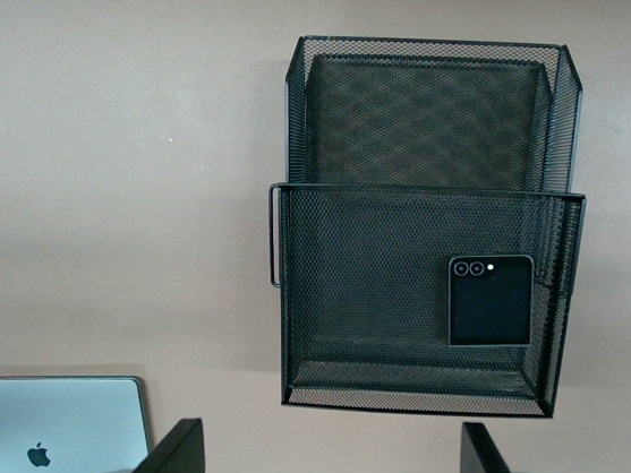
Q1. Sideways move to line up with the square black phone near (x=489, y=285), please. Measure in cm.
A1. right by 12.0 cm

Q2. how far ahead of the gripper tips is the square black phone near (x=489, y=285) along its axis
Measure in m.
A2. 0.216 m

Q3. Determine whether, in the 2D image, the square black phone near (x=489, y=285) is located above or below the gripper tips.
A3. above

